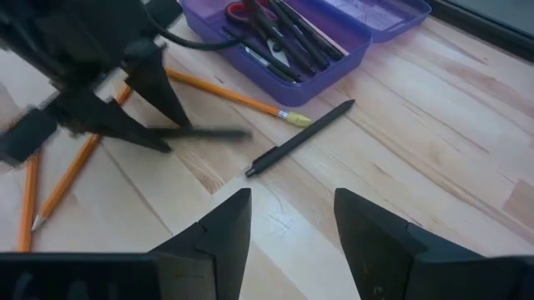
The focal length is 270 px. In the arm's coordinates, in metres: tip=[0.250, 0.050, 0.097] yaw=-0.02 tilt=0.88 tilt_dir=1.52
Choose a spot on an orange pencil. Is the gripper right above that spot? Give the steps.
Orange pencil: pixel (62, 187)
Spot straight below the gripper: (277, 251)
Gap right in the picture ≈ -0.187 m
Gap up in the picture ≈ 0.050 m
Picture right, in the arm's axes = (cos(yaw), sin(yaw)) = (cos(-0.02), sin(-0.02)) = (1.000, -0.020)
Picture up, in the arm's axes = (-sin(yaw), cos(yaw)) = (0.020, 1.000)
Move = gap right * picture right + gap up * picture up = -0.187 * (1.000, -0.020) + 0.050 * (0.020, 1.000) = (-0.186, 0.054) m
New position = tip + move = (0.250, 0.050) + (-0.186, 0.054) = (0.064, 0.104) m
Distance to move = sqrt((-0.186)^2 + 0.054^2) = 0.194 m
Lined up (within 0.02 m)? 0.194 >= 0.02, so no
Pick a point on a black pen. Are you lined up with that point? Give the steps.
Black pen: pixel (277, 153)
Spot straight below the gripper: (277, 251)
Gap right in the picture ≈ 0.000 m
Gap up in the picture ≈ 0.086 m
Picture right, in the arm's axes = (cos(yaw), sin(yaw)) = (cos(-0.02), sin(-0.02)) = (1.000, -0.020)
Picture up, in the arm's axes = (-sin(yaw), cos(yaw)) = (0.020, 1.000)
Move = gap right * picture right + gap up * picture up = 0.000 * (1.000, -0.020) + 0.086 * (0.020, 1.000) = (0.002, 0.086) m
New position = tip + move = (0.250, 0.050) + (0.002, 0.086) = (0.252, 0.136) m
Distance to move = sqrt(0.002^2 + 0.086^2) = 0.086 m
Lined up (within 0.02 m)? 0.086 >= 0.02, so no
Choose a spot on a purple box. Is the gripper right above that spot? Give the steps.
Purple box: pixel (390, 16)
Spot straight below the gripper: (277, 251)
Gap right in the picture ≈ 0.168 m
Gap up in the picture ≈ 0.323 m
Picture right, in the arm's axes = (cos(yaw), sin(yaw)) = (cos(-0.02), sin(-0.02)) = (1.000, -0.020)
Picture up, in the arm's axes = (-sin(yaw), cos(yaw)) = (0.020, 1.000)
Move = gap right * picture right + gap up * picture up = 0.168 * (1.000, -0.020) + 0.323 * (0.020, 1.000) = (0.174, 0.320) m
New position = tip + move = (0.250, 0.050) + (0.174, 0.320) = (0.424, 0.370) m
Distance to move = sqrt(0.174^2 + 0.320^2) = 0.364 m
Lined up (within 0.02 m)? 0.364 >= 0.02, so no
